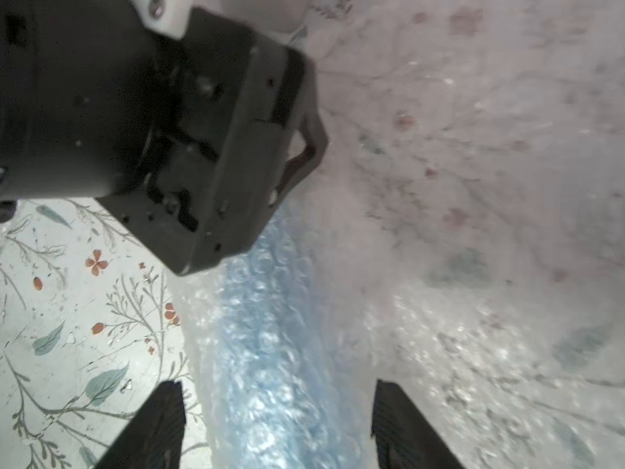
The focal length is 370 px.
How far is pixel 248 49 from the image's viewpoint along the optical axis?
0.085 m

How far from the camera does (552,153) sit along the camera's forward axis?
194 millimetres

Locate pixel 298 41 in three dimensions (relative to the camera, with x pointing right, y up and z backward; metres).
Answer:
(-0.009, 0.107, -0.207)

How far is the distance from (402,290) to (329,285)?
0.038 metres

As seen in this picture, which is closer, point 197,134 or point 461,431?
point 197,134

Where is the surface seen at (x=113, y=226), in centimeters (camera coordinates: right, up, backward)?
(-12.4, 0.5, -21.5)

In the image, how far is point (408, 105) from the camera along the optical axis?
0.201 meters

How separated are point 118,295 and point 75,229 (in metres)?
0.050

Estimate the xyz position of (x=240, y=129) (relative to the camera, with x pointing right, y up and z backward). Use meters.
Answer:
(-0.019, 0.026, -0.091)

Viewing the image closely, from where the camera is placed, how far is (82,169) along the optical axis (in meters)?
0.083

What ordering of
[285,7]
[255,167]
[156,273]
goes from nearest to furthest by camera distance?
1. [255,167]
2. [285,7]
3. [156,273]

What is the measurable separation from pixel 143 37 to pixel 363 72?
0.146 meters

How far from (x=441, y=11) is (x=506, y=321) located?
15.7 cm

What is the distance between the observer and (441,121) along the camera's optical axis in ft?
0.653

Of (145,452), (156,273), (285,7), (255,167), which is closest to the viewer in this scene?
(145,452)

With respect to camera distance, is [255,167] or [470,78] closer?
[255,167]

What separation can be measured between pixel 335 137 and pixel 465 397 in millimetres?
139

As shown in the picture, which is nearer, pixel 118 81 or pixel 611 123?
pixel 118 81

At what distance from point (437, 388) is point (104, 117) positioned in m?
0.187

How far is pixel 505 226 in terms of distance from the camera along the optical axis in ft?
0.640

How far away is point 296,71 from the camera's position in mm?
100

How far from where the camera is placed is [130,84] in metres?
0.081

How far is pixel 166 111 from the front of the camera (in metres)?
0.092
